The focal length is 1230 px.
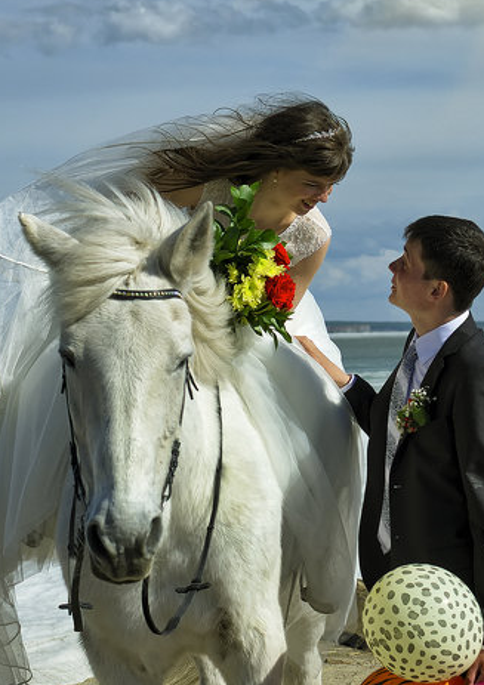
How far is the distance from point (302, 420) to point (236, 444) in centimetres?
64

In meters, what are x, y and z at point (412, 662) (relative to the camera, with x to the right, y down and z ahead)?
(0.46, 0.86, 3.25)

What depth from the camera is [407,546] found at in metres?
3.65

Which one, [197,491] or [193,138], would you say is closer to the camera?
[197,491]

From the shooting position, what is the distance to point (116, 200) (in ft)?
12.1

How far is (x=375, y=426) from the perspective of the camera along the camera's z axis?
390cm

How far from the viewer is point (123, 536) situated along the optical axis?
2789 mm

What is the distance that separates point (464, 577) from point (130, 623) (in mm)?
986

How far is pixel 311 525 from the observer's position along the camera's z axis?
155 inches

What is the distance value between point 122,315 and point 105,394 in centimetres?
22

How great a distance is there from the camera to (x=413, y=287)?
145 inches

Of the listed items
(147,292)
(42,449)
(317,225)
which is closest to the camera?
(147,292)

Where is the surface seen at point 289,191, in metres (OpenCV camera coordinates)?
(0.17, -0.55, 4.52)

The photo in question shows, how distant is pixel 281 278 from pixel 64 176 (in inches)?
32.3

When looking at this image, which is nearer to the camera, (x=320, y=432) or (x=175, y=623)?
(x=175, y=623)

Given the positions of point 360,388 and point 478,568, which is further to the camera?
point 360,388

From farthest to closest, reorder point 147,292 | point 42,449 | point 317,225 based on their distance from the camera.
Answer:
point 317,225, point 42,449, point 147,292

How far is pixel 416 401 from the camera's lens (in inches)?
142

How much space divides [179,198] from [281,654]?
1750mm

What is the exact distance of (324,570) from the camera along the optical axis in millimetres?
4063

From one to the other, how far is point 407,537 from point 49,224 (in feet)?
4.59

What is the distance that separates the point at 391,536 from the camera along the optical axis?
377cm

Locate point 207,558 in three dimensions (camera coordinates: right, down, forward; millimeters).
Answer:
(-95, 596, 3365)
